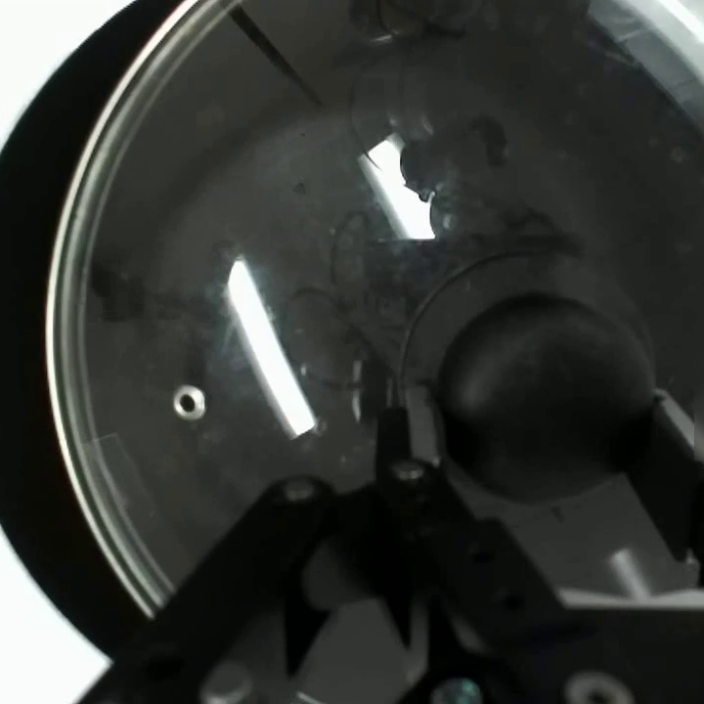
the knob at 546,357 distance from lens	6.2 inches.
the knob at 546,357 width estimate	1.7 inches.
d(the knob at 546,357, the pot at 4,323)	6.5 inches.
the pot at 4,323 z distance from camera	8.6 inches.
